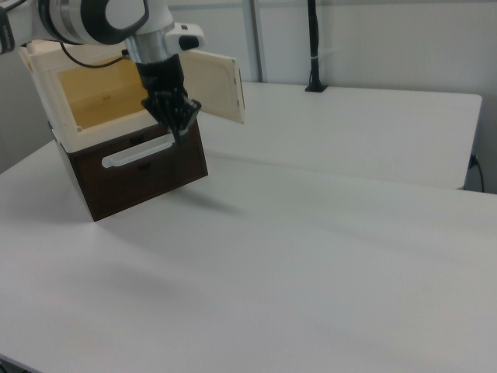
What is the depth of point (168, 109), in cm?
85.2
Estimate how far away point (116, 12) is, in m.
0.665
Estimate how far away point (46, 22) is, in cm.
70.1
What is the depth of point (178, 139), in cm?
89.6
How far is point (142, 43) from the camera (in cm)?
75.6
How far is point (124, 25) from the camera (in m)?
0.680
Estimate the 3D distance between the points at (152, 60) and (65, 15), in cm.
15.0
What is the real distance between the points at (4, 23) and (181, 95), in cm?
28.7
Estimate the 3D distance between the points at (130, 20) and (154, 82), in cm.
13.4
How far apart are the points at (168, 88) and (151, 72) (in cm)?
3.8
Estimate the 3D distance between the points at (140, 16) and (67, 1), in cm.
10.0
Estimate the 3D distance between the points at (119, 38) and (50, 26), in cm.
10.9
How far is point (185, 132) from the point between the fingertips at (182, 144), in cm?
3.1
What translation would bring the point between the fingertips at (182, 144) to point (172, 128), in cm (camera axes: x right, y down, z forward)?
-1.7, -2.7, -2.8
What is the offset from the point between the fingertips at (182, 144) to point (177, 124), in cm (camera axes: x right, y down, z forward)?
-0.4, -3.2, -4.5
